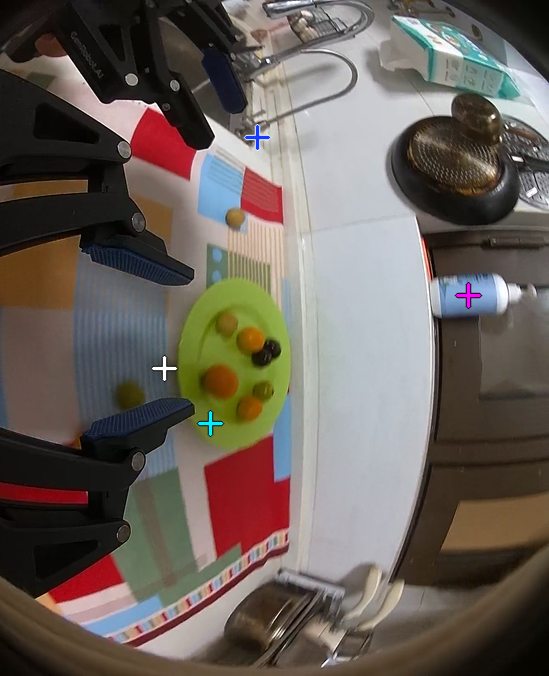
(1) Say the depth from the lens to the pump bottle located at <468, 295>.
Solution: About 276 millimeters from the camera.
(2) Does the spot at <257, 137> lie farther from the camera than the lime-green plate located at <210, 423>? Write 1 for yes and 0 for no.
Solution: 1
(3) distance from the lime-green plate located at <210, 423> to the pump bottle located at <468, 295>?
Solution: That's roughly 387 millimeters.
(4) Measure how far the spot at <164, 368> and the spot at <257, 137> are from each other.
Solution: The distance is about 481 millimeters.
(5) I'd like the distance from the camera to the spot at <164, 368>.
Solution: Estimated at 254 millimeters.
